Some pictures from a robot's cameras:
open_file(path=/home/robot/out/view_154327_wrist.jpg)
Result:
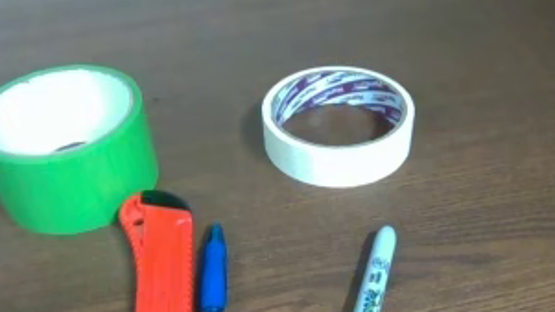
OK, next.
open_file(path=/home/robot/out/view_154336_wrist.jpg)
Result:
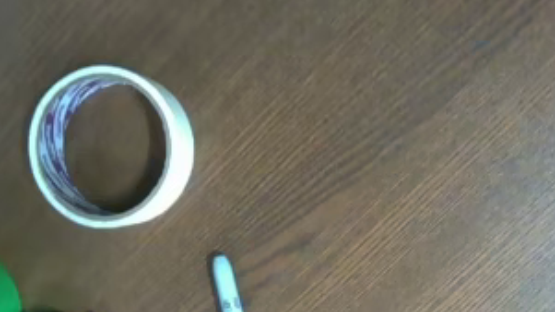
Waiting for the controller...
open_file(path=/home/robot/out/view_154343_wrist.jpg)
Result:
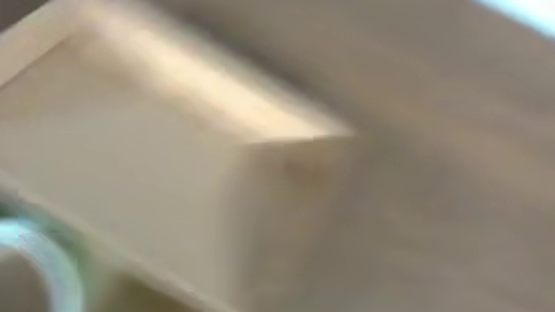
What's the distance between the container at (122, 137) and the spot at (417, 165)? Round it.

22 centimetres.

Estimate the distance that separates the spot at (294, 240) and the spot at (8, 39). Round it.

22 centimetres.

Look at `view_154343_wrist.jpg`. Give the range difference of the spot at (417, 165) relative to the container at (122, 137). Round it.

10 centimetres.

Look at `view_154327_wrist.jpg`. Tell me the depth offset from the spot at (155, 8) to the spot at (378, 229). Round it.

-22 centimetres.

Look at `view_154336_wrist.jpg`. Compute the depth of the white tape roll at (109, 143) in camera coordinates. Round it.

37 centimetres.

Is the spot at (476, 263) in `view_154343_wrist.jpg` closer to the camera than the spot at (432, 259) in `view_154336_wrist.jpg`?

No.

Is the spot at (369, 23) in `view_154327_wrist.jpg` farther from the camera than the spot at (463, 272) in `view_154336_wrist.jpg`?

Yes.

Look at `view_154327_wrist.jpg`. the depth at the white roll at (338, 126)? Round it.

39 centimetres.

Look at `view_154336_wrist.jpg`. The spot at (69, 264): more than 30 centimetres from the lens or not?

Yes.

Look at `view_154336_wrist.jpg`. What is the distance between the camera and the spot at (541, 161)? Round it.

32 centimetres.

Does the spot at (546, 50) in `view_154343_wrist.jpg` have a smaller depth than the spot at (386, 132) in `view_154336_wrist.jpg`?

No.

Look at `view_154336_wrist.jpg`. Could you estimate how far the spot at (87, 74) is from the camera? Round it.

35 centimetres.

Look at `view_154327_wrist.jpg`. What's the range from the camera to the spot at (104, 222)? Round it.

33 centimetres.

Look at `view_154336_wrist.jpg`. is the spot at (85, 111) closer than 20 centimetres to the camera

No.

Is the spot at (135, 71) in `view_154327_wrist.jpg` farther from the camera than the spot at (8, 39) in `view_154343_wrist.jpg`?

Yes.

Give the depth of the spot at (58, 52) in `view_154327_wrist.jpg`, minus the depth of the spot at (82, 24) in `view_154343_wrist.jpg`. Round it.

9 centimetres.

